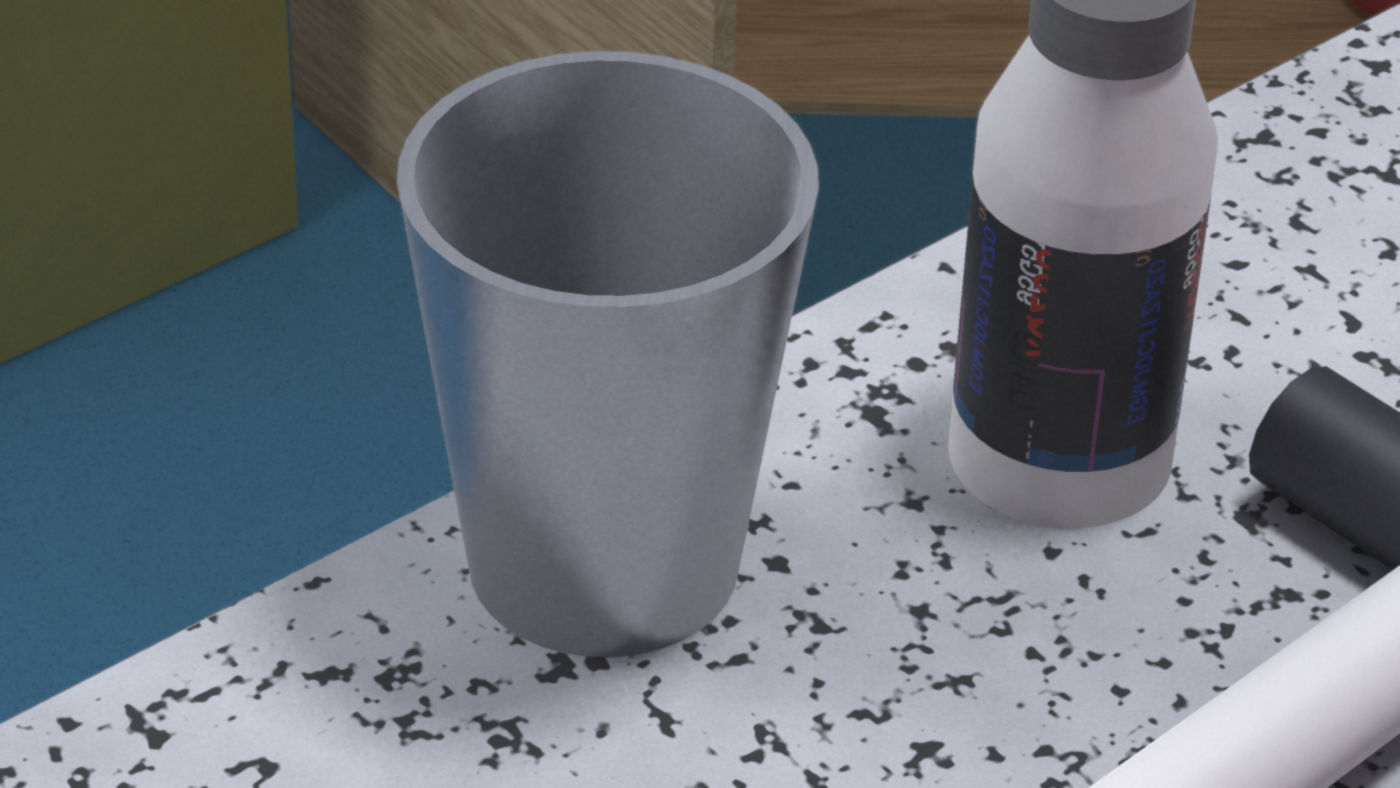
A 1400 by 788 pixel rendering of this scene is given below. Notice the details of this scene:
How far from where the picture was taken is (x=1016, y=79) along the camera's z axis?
0.699 m

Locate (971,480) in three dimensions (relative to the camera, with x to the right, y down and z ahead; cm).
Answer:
(5.4, 1.7, 75.1)

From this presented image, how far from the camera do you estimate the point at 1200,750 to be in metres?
0.665

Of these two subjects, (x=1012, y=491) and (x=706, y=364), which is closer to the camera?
(x=706, y=364)

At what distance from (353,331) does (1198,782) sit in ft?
5.077

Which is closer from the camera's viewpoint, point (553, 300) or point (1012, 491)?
point (553, 300)

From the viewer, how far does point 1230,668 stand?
2.351 feet

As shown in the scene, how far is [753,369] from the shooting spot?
67.4 cm

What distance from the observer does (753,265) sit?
65.4 cm

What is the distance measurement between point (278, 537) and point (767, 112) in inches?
54.39

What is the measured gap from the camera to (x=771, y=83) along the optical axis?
7.735ft

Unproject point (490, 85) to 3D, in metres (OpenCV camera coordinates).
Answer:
(-0.039, -0.057, 0.693)

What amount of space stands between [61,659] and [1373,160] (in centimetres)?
124.1

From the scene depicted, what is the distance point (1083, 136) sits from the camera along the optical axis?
0.690m

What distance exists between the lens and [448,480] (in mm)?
2080

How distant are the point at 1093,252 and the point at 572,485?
108 mm

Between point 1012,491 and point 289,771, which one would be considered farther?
point 1012,491
